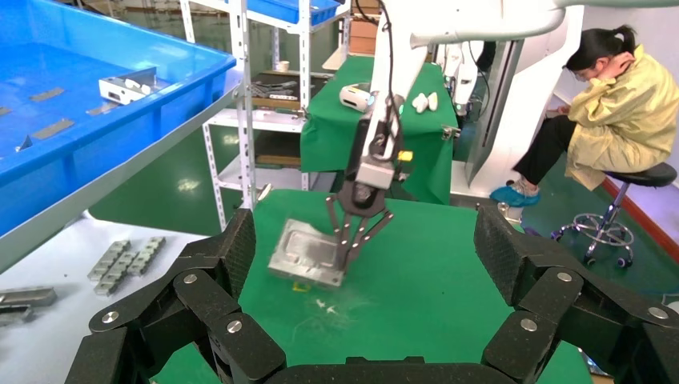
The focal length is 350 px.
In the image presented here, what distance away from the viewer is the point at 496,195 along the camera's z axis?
1.964 m

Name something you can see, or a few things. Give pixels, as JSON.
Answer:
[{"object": "seated person", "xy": [617, 111]}]
